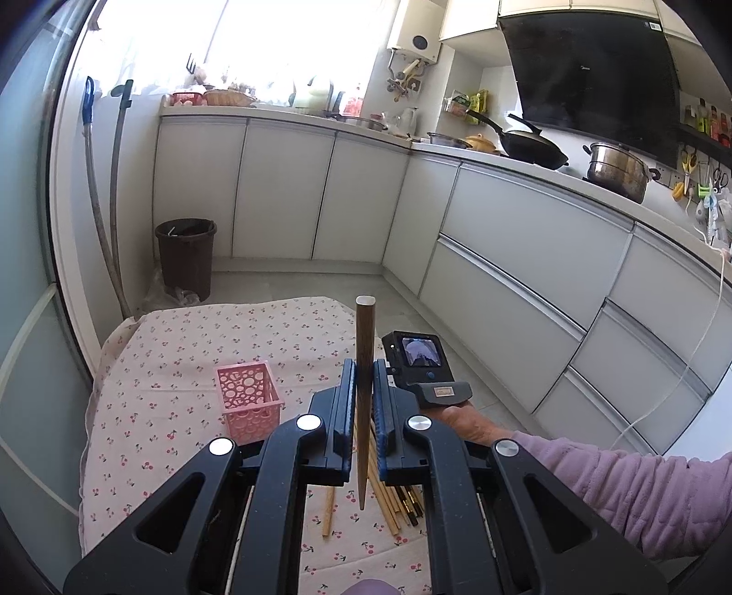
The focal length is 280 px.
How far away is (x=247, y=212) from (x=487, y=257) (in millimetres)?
1009

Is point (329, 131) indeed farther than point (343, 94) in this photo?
No

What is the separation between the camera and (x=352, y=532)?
10.01 inches

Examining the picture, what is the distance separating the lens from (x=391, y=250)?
4.877 feet

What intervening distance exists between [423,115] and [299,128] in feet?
3.213

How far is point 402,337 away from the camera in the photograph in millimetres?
374

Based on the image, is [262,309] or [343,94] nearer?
[262,309]

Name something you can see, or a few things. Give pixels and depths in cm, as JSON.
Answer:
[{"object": "pink perforated basket", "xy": [248, 396], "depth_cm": 34.8}, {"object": "dark wooden chopstick", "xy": [365, 366], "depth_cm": 11.2}]

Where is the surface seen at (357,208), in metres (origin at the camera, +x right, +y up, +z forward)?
(-0.042, 0.448, 1.350)

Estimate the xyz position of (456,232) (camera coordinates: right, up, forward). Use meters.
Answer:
(0.358, 0.261, 1.053)

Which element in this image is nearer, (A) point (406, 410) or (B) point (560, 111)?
(A) point (406, 410)

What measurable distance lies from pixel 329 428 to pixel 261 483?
0.033m

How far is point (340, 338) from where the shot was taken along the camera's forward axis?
0.598m

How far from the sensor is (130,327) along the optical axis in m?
0.454

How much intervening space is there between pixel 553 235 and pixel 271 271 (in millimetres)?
1219

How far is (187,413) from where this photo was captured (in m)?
0.339

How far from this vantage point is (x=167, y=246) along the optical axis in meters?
0.828

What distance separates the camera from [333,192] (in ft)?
4.125
